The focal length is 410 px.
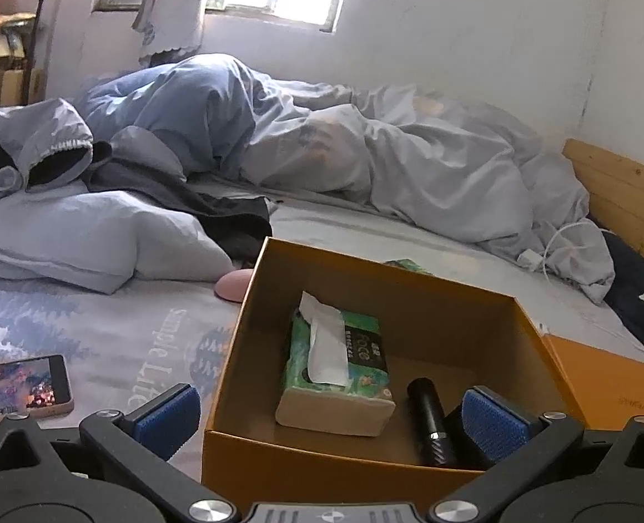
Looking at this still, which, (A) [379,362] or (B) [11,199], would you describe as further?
(B) [11,199]

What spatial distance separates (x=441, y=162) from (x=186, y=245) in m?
0.694

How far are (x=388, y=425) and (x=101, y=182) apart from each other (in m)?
0.486

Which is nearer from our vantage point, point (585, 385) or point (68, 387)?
point (68, 387)

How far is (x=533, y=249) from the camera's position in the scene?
94.0 centimetres

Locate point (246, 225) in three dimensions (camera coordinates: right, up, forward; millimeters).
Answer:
(-114, 55, 621)

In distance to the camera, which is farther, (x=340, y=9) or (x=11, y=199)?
(x=340, y=9)

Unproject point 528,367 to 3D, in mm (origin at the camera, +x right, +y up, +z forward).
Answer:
(198, -99, 352)

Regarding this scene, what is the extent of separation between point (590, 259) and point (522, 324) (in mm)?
715

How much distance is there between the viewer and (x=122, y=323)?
39.8 centimetres

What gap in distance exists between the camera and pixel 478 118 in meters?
1.106

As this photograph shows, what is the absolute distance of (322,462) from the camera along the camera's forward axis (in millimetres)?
189

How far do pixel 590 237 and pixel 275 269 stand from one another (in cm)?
94.2

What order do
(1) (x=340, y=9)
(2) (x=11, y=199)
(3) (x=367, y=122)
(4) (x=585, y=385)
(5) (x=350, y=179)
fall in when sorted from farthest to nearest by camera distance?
1. (1) (x=340, y=9)
2. (3) (x=367, y=122)
3. (5) (x=350, y=179)
4. (2) (x=11, y=199)
5. (4) (x=585, y=385)

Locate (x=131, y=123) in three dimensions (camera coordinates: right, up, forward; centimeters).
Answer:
(-44.0, 32.5, 85.2)

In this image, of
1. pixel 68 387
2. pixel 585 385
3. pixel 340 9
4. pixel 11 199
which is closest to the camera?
pixel 68 387

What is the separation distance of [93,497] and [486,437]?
113mm

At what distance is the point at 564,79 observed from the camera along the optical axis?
1.332 meters

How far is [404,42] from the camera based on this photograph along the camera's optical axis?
4.197 feet

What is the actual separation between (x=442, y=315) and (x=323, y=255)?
0.141m

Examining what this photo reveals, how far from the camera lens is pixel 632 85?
1.099 meters

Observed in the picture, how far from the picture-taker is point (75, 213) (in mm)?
454

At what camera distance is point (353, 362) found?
1.132 feet
